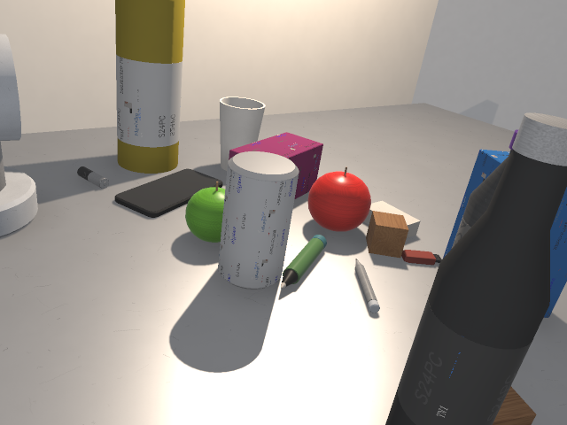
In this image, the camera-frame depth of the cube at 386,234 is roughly 54.7 cm.
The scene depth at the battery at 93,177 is 61.2 cm.
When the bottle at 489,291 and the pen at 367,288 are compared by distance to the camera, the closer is the bottle.
